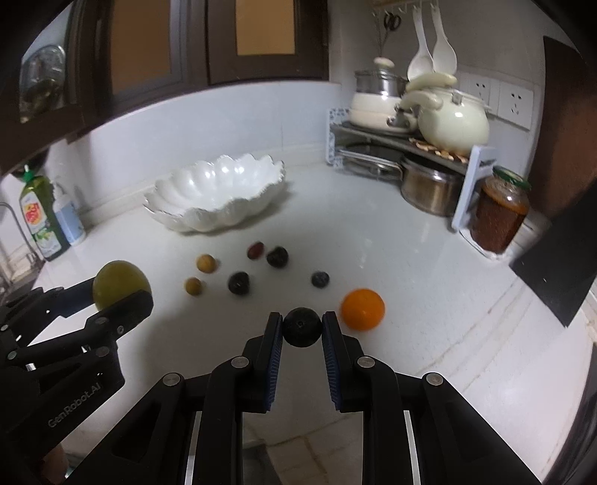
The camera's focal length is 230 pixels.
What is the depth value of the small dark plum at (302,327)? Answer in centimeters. 11.4 cm
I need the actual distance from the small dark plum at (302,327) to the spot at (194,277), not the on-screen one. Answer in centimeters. 23.1 cm
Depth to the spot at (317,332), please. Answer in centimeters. 11.6 cm
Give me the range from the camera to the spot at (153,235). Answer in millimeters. 376 mm
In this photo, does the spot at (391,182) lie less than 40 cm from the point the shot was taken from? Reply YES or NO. NO
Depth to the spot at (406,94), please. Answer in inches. 12.6 in
